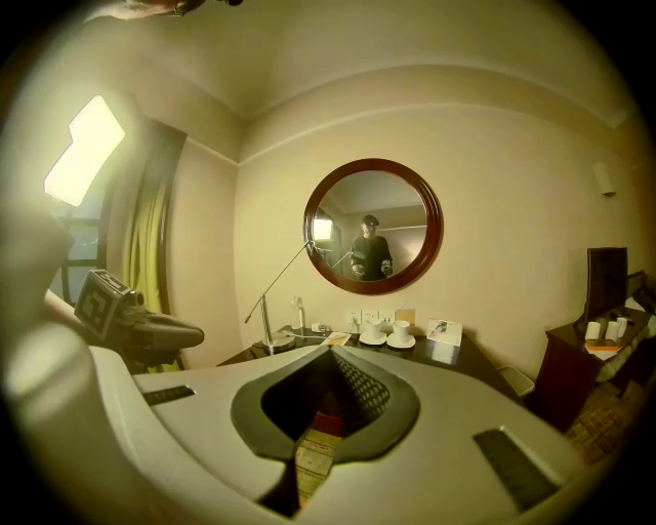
Give me the range from the camera to point [419, 165]. Report lengths in centimetres. Answer in JSON. -> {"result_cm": 71}
So how far away from us is point [289, 330] in this picture in centimetres? Answer in JSON. -> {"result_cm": 96}
Need depth of point [309, 265] from the camera. Report lengths in centimetres. Answer in JSON. -> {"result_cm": 99}
Distance, point [419, 165] to point [330, 218] in centimetres? Answer in JSON. -> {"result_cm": 62}
Give me the range from the camera to point [232, 311]. Report lengths in centimetres. Answer in JSON. -> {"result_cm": 122}
Please give distance of point [340, 220] from point [409, 239]. Report lengths in centimetres. Answer in JSON. -> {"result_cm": 40}
Say the depth of point [340, 220]. Report lengths in centimetres. Answer in JSON. -> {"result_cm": 90}
how far between point [309, 265] and point [289, 330]
Report lengths in centimetres. Answer in JSON. -> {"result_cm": 45}
